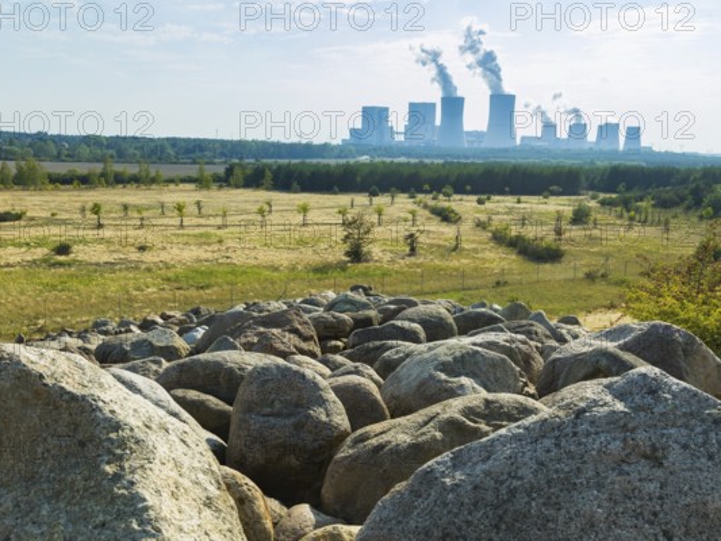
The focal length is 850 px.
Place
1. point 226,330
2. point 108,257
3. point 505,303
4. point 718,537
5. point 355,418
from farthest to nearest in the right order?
point 108,257 > point 505,303 > point 226,330 > point 355,418 > point 718,537

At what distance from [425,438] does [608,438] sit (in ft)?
10.8

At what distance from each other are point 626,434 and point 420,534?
1425 mm

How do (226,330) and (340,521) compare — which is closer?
(340,521)

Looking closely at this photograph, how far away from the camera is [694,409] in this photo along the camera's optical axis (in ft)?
17.5

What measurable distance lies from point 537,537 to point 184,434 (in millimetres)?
2730

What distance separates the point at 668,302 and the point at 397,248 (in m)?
53.0

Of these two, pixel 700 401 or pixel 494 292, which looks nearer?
pixel 700 401

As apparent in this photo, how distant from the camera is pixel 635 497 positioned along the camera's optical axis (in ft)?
16.6

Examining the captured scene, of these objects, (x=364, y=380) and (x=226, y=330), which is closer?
(x=364, y=380)

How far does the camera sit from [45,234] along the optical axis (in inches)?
3133

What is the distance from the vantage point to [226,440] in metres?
11.2

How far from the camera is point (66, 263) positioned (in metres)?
61.7

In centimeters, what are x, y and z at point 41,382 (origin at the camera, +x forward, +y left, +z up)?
(587, 218, -76)

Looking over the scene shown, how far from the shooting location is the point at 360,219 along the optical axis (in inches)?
2820

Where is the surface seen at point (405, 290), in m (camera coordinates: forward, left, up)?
(52.47, -2.75, -1.21)

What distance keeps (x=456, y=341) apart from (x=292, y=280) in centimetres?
4464

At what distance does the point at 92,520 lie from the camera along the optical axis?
531 centimetres

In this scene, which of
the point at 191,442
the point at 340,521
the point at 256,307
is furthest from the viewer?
the point at 256,307

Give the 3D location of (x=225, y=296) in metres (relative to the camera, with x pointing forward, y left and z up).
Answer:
(49.08, 7.75, -1.51)

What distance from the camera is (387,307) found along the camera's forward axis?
24.8 m

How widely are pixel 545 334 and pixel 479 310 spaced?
3739 mm

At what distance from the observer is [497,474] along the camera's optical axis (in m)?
5.31
